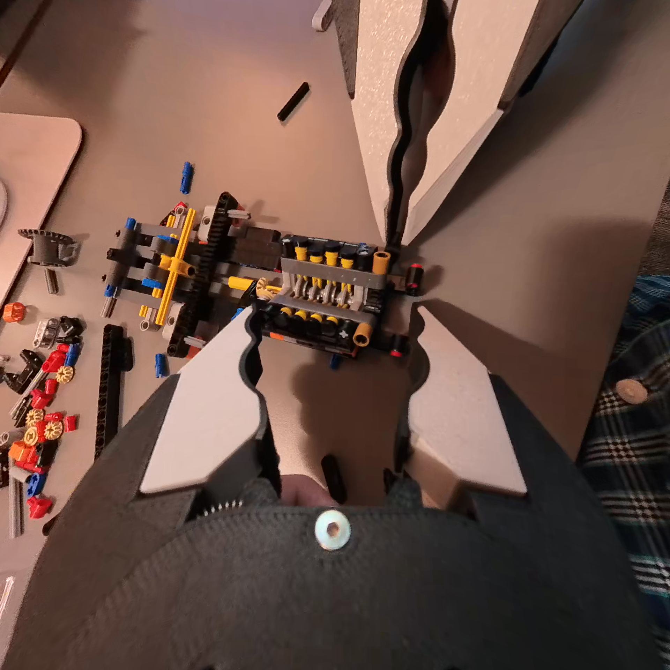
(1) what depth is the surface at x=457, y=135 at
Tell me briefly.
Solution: Looking through the camera, the surface at x=457, y=135 is about 11.2 cm away.
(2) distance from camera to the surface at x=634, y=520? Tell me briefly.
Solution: The surface at x=634, y=520 is at a depth of 10.3 cm.
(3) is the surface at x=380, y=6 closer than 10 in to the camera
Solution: yes
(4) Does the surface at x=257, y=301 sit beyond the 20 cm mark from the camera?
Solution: no
